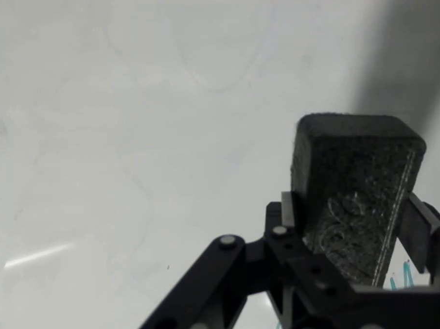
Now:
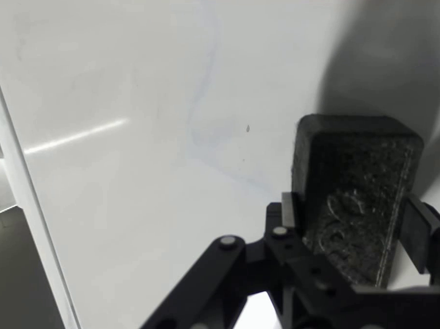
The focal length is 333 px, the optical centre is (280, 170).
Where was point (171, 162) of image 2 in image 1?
[116, 288]
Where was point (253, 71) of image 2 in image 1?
[174, 229]
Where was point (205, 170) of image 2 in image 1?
[139, 292]
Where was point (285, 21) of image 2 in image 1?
[193, 203]
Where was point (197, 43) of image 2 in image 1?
[141, 213]
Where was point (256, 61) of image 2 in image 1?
[176, 224]
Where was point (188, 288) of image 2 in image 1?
on the gripper
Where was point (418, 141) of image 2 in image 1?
on the gripper
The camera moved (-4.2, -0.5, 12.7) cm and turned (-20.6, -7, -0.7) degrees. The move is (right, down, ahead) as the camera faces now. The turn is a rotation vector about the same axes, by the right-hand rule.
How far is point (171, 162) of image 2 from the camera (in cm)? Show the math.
Same point in image 1: (116, 288)
Lens distortion: small
With the camera's turn undone = (116, 288) rotated by (20.6, 7, 0.7) degrees = (171, 159)
Disparity in y = 159 - 162 = -3 px, too small to triangulate
Depth by eye ≈ 19.8 cm
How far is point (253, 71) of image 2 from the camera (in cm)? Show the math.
Same point in image 1: (174, 229)
Lens distortion: small
With the camera's turn undone = (174, 229) rotated by (20.6, 7, 0.7) degrees = (218, 107)
Disparity in y = 107 - 71 = 36 px
Pixels from centre = 107 - 170 = -63 px
Depth = (focal length * move down - pixels from centre * move ahead) / disparity = (333 * (-0.5) - (-63) * 12.7) / 36 = (-166.5 - (-800.1)) / 36 = 633.6 / 36 = 17.6 cm
